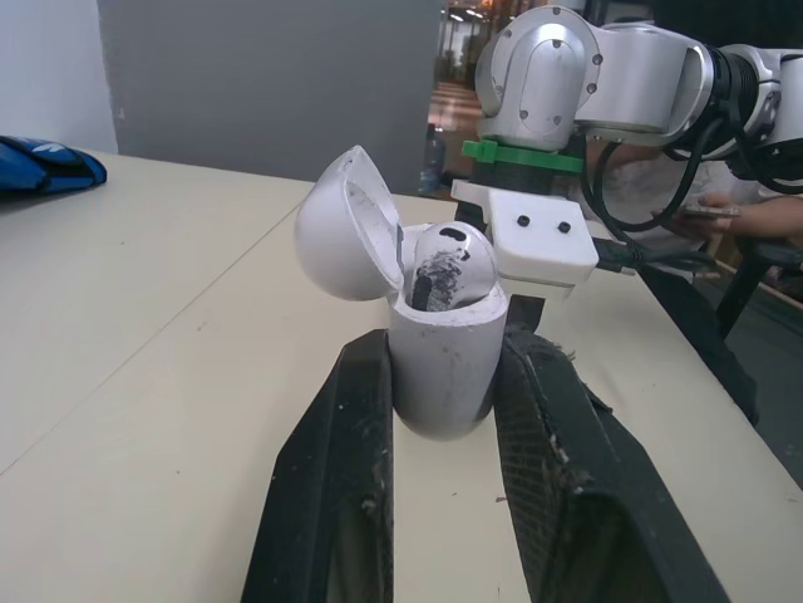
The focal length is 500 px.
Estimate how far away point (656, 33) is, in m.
0.242
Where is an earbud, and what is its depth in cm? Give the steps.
Position in the image: (456, 260)
Edges: (454, 222), (454, 308)
Size in pixels = 308 − 222 = 86 px
Real size ≈ 1.4 cm
Depth = focal length × real size ÷ size in pixels = 500 × 1.4 ÷ 86 = 8.1 cm
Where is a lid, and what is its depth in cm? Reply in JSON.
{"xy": [349, 235], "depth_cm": 7.3}
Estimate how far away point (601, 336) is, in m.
0.387
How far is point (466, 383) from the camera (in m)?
0.080
